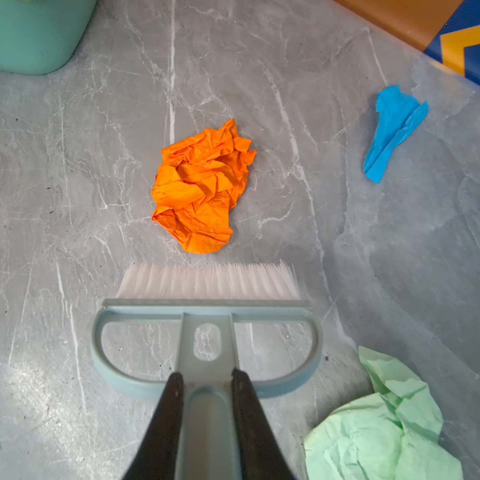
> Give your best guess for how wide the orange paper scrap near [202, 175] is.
8.3 centimeters.
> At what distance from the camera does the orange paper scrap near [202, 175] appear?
25.8 centimeters.
